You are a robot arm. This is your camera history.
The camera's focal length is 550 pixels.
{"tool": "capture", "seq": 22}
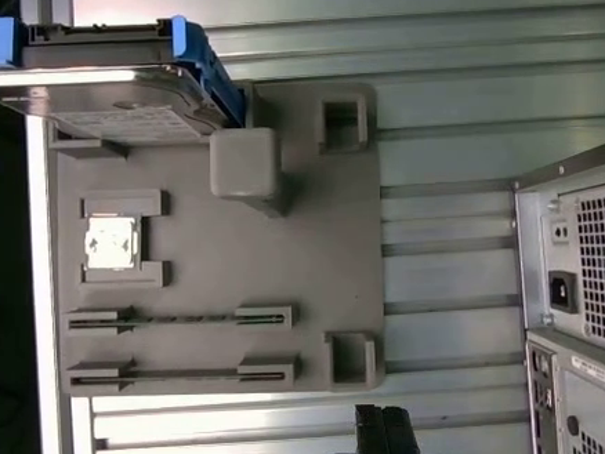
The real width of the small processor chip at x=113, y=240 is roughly 3.4 cm.
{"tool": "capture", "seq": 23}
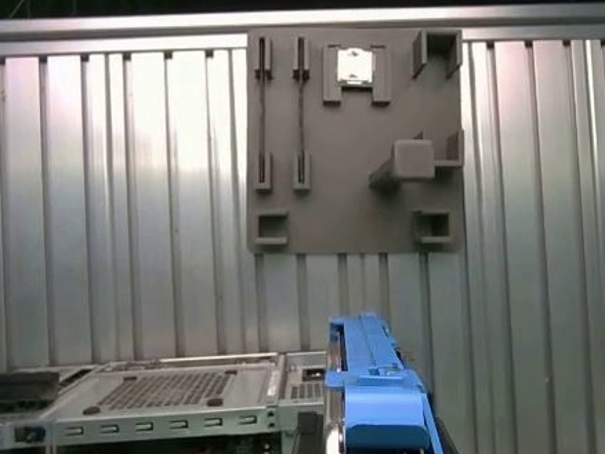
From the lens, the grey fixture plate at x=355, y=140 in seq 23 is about 52.8 cm away.
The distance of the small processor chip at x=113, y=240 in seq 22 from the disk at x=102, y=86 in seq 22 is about 14.7 cm.
